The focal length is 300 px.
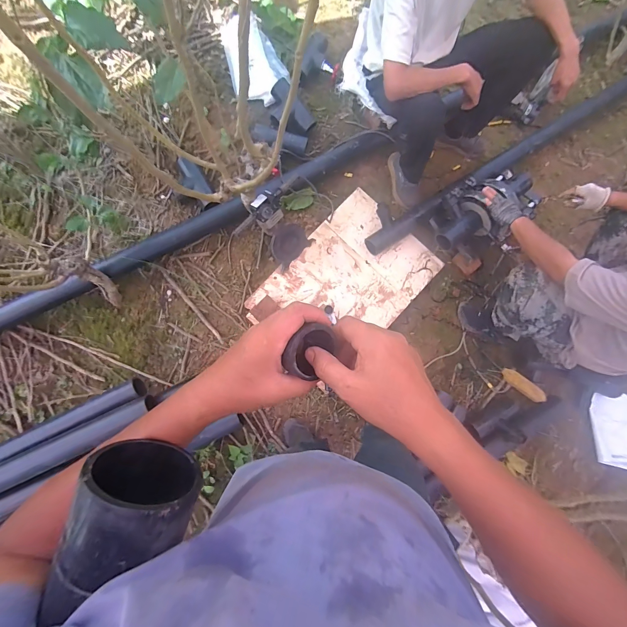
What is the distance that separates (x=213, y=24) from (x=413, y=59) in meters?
1.113

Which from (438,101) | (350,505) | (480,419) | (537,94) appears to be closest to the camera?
(350,505)

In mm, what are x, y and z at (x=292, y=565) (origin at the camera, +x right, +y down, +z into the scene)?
(-17, 195, 236)

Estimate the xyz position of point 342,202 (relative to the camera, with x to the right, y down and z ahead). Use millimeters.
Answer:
(134, -516, 1413)

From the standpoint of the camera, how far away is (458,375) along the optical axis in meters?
1.400

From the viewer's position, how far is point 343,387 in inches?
10.97

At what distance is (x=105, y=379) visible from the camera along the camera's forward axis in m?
1.280

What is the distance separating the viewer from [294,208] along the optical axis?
1401mm

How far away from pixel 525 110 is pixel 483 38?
1.448 ft

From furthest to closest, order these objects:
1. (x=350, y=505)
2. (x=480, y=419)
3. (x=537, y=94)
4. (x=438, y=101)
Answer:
(x=537, y=94) → (x=480, y=419) → (x=438, y=101) → (x=350, y=505)

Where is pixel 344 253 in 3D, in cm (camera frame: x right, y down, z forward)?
(14.4, -27.3, 139.6)

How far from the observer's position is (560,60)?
1045mm

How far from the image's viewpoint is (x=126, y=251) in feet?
4.199

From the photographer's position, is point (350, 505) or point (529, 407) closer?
point (350, 505)

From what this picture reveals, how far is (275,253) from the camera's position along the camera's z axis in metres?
1.281

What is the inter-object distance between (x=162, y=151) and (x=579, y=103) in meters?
2.097

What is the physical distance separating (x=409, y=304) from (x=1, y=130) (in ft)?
6.336

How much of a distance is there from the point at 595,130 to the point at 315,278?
5.241 ft

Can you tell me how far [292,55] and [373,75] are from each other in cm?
54.4

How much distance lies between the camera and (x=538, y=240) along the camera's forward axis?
0.967 metres

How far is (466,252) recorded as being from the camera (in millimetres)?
1411

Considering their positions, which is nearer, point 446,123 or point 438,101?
point 438,101

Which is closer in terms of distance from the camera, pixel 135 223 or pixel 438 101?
pixel 438 101
